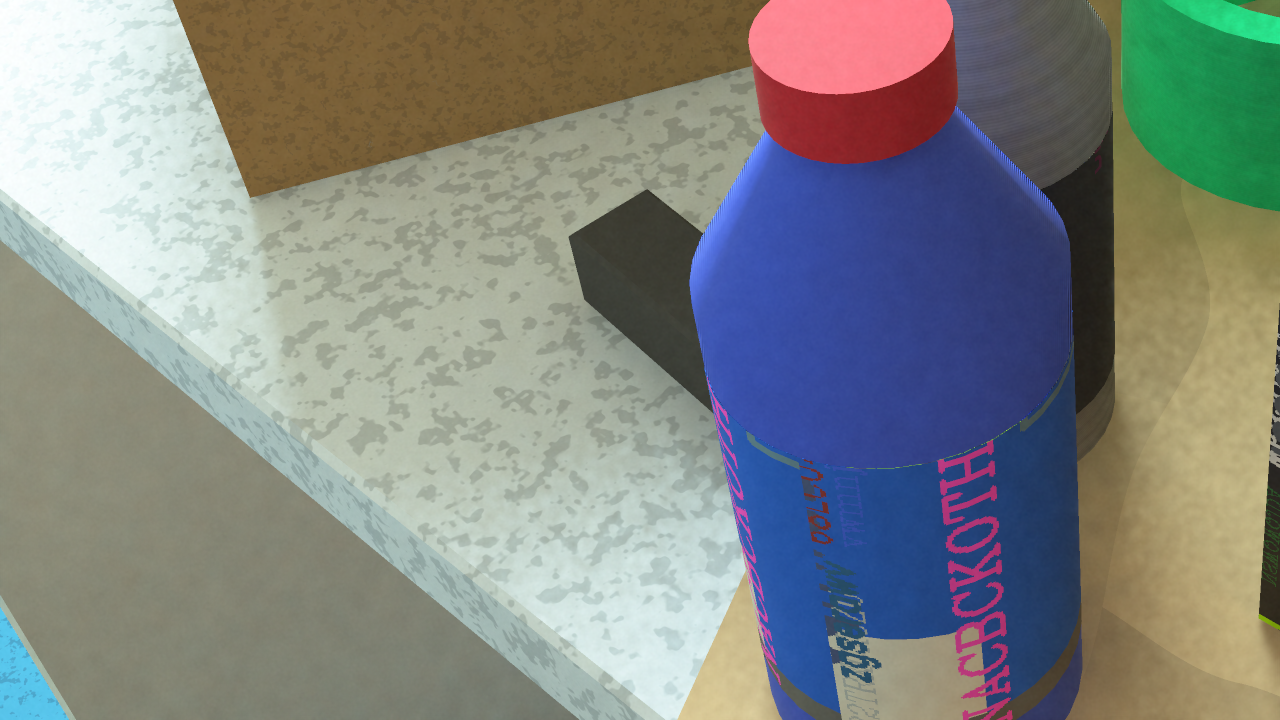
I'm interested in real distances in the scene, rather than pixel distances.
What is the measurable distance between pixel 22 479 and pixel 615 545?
0.62 metres

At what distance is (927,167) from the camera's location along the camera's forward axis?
1.031 feet

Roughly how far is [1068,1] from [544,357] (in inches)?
6.48

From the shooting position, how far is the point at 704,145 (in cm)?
54.2

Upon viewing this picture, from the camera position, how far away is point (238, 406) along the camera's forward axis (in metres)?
0.52

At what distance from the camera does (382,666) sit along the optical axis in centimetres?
125.7

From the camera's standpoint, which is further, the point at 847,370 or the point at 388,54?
the point at 388,54

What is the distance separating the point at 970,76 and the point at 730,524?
0.396 ft

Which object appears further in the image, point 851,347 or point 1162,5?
point 1162,5

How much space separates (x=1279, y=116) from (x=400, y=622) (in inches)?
33.68

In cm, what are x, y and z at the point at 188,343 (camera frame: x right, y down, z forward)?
(-11.1, -0.4, 52.2)

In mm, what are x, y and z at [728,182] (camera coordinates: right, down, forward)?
(22, -44, 530)

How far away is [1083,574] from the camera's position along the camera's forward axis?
426mm

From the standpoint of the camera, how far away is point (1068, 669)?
39.4cm

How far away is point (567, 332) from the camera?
19.74 inches

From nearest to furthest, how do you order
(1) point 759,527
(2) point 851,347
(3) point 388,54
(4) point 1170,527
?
(2) point 851,347 → (1) point 759,527 → (4) point 1170,527 → (3) point 388,54

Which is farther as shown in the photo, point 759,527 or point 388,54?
point 388,54

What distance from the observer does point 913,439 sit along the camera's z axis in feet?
1.07

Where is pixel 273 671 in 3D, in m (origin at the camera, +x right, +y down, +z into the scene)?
(-0.206, 0.175, 1.192)

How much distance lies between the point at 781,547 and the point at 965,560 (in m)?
0.03

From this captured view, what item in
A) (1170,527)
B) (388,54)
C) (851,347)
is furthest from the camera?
(388,54)

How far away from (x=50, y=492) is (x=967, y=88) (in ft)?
2.42

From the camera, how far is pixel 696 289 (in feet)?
1.12
